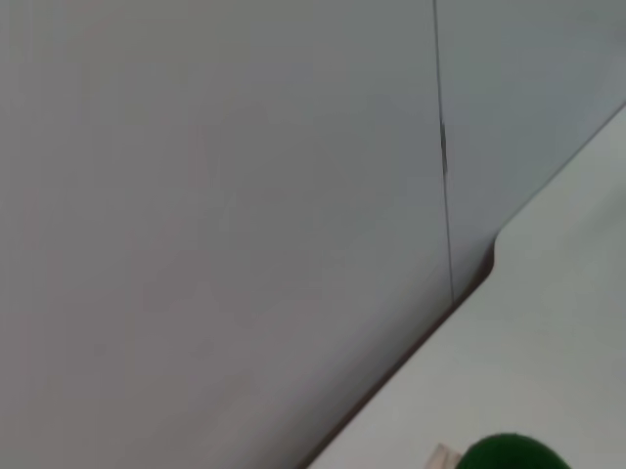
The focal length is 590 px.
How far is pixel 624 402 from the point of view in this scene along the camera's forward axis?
0.41 m

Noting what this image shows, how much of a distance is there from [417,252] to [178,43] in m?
0.27

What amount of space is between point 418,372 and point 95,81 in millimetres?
323

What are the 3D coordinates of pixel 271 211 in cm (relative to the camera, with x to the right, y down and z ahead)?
(-2.0, -1.5, 33.6)

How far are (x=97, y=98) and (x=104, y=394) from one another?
151 millimetres

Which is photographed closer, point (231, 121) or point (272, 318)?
point (231, 121)

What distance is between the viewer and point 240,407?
0.39 m

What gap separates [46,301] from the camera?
26.2 cm

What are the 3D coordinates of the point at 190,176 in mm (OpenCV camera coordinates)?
(-56, -29, 288)

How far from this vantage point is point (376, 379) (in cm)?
49.5

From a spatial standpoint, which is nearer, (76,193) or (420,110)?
(76,193)

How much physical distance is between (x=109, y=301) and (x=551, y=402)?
1.015 feet

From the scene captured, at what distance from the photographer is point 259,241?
0.34m

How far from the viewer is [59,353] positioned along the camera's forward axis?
0.28 metres

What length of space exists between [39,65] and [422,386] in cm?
34.1

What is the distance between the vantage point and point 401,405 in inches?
17.36

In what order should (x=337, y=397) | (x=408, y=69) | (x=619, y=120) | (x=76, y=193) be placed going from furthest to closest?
1. (x=619, y=120)
2. (x=337, y=397)
3. (x=408, y=69)
4. (x=76, y=193)

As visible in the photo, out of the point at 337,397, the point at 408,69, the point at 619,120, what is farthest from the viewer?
the point at 619,120

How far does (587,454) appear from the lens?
389 mm

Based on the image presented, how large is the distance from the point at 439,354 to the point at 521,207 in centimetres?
18.5

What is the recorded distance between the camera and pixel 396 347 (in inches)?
19.64

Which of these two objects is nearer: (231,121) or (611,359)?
(231,121)

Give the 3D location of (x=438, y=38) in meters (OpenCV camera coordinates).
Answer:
(0.084, -0.126, 0.380)
